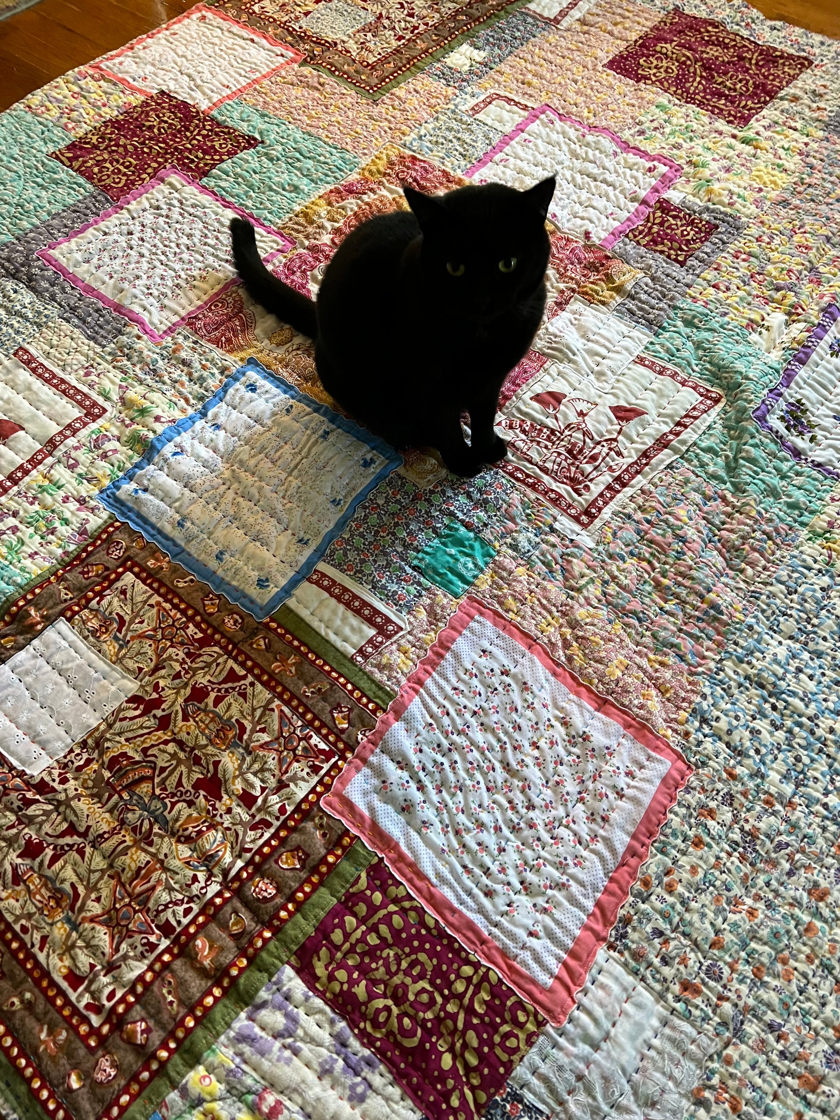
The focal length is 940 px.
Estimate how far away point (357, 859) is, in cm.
90.8
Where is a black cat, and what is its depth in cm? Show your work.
Location: (424, 313)
Opposite edges: (323, 382), (554, 192)
Apparent size = sqrt((554 - 323)^2 + (382 - 192)^2) = 299 px
Real size: about 32.0 cm
Depth = focal length * real size / apparent size = 940 * 32.0 / 299 = 100.6 cm
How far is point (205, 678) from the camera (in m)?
1.000
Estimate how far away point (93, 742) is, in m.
0.968
